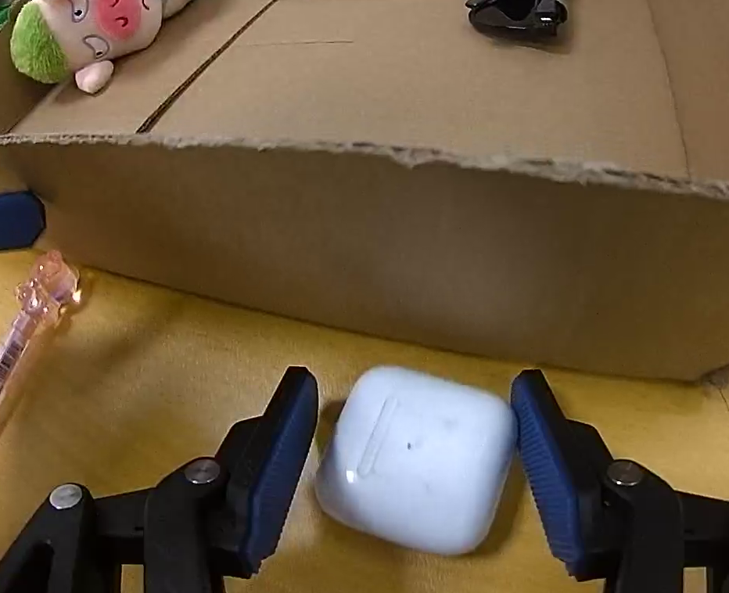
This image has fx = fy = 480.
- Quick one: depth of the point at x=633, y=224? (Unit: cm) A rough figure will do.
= 6
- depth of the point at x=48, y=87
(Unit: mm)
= 295
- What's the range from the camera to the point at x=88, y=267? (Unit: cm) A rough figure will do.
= 18
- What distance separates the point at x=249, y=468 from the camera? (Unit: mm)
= 83
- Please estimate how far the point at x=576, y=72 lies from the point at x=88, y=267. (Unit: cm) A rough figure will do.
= 24
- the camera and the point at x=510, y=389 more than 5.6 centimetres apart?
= Yep
